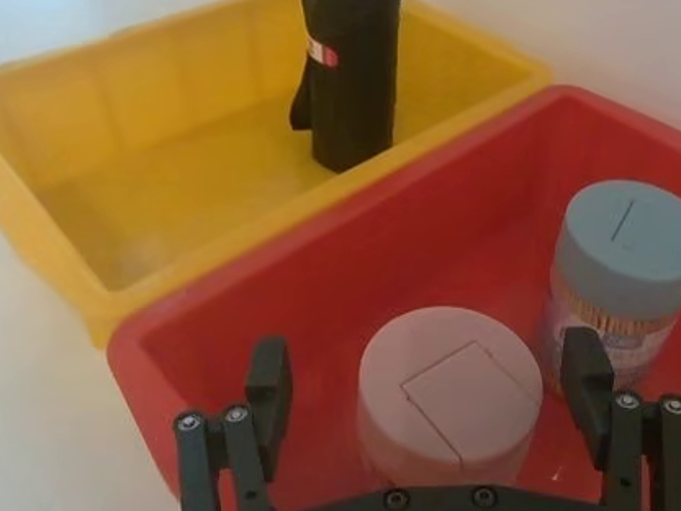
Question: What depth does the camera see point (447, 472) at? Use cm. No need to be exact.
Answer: 15 cm

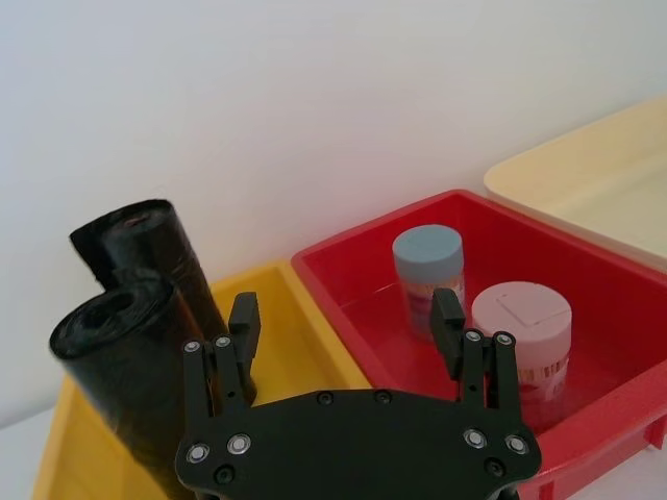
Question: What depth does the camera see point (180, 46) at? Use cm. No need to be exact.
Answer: 30 cm

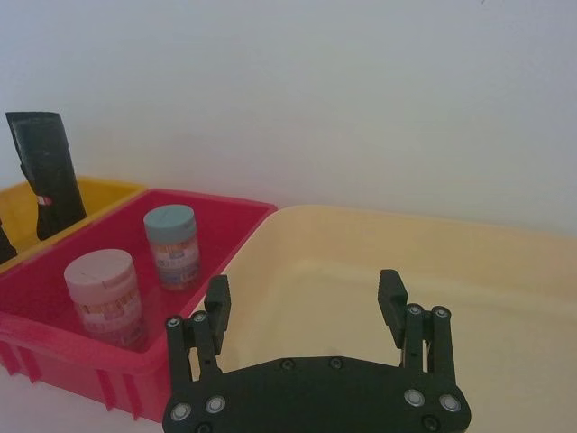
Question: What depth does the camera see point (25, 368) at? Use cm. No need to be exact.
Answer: 26 cm

